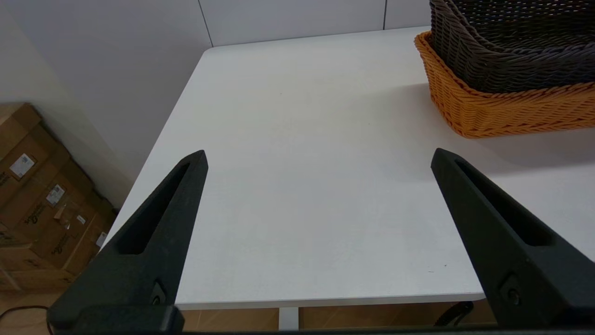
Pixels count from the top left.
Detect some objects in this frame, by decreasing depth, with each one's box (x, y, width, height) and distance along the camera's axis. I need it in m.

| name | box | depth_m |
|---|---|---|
| brown cardboard box | [85, 199, 31, 49] | 1.118 |
| brown cardboard box | [63, 239, 36, 36] | 1.047 |
| brown cardboard box | [54, 192, 47, 40] | 1.011 |
| brown cardboard box | [9, 270, 66, 20] | 0.986 |
| brown cardboard box | [0, 160, 93, 85] | 0.965 |
| brown cardboard box | [31, 222, 53, 46] | 0.934 |
| brown cardboard box | [0, 244, 54, 27] | 0.880 |
| brown cardboard box | [0, 124, 58, 83] | 0.829 |
| brown cardboard box | [0, 103, 40, 58] | 0.810 |
| brown cardboard box | [0, 145, 70, 100] | 0.797 |
| orange wicker basket | [415, 32, 180, 106] | 0.360 |
| dark brown wicker basket | [430, 0, 165, 93] | 0.311 |

